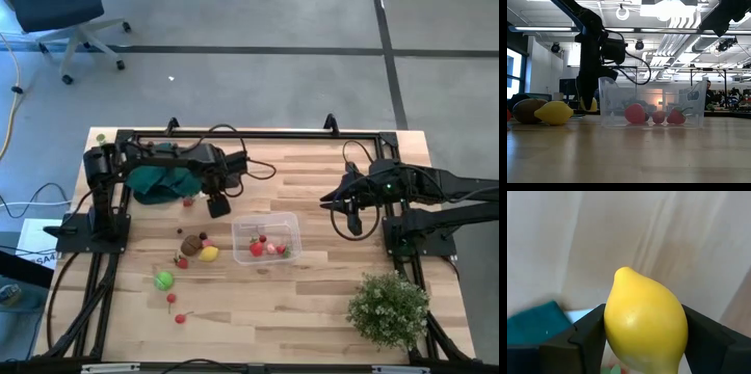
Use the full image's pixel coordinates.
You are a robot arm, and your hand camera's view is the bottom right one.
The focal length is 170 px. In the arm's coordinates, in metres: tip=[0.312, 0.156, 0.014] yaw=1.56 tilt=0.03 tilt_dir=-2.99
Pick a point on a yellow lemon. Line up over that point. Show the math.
Yellow lemon: pixel (644, 325)
Going straight down, the gripper lands at: (645, 312)
Gap right in the picture ≈ -0.004 m
Gap up in the picture ≈ 0.011 m (as if seen from straight overhead; perspective puts the point's pixel below the landing spot)
Picture right, in the arm's axes = (cos(yaw), sin(yaw)) = (cos(1.56), sin(1.56)) = (0.011, 1.000)
Picture up, in the arm's axes = (-sin(yaw), cos(yaw)) = (-1.000, 0.011)
Move = gap right * picture right + gap up * picture up = -0.004 * (0.011, 1.000) + 0.011 * (-1.000, 0.011) = (-0.011, -0.004) m
Goal = tip + move = (0.312, 0.156) + (-0.011, -0.004) = (0.301, 0.152) m
Distance to move = sqrt((-0.011)^2 + (-0.004)^2) = 0.012 m
Lined up already (within 0.02 m)? 0.012 < 0.02, so yes
